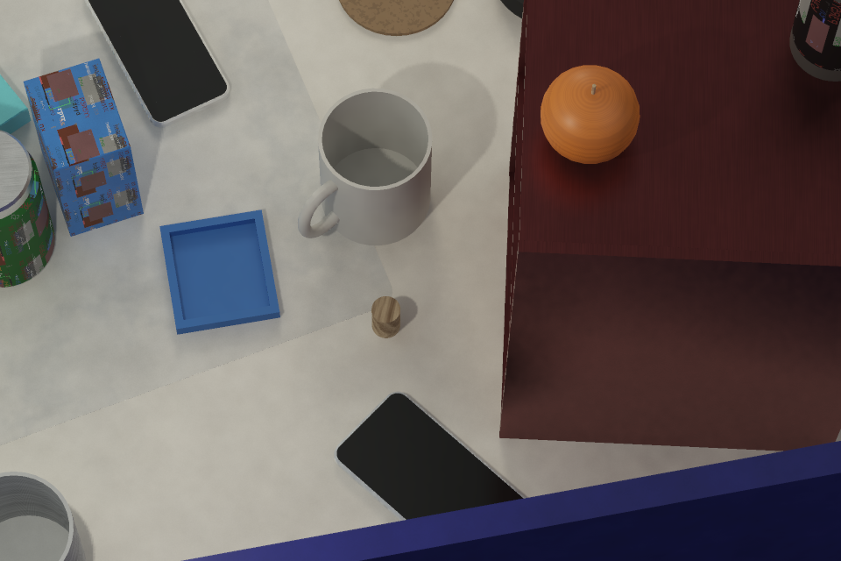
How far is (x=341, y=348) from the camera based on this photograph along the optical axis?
211.9cm

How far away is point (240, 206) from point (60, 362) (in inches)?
7.58

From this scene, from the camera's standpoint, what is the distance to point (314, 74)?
2217 millimetres

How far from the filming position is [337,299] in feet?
7.01

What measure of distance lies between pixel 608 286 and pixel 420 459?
1.033ft

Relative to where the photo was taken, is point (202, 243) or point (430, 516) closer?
point (430, 516)

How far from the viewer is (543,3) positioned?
6.068ft

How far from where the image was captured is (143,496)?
6.783 ft

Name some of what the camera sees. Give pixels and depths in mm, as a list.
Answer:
- mug [371, 157]: 2182 mm
- box [84, 146]: 2054 mm

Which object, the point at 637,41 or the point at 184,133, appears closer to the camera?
the point at 637,41

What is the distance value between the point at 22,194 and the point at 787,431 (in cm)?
60.3

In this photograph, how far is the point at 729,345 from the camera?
190.2 centimetres

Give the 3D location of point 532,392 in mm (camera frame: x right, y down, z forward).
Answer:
(82, 82, 1999)

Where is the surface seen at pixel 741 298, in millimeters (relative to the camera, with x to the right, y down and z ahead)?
(216, 12, 1826)

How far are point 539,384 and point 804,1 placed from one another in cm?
37.2

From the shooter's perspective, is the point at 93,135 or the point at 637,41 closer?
the point at 637,41

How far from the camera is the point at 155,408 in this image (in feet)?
6.88

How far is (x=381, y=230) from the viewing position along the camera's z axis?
212.9 centimetres
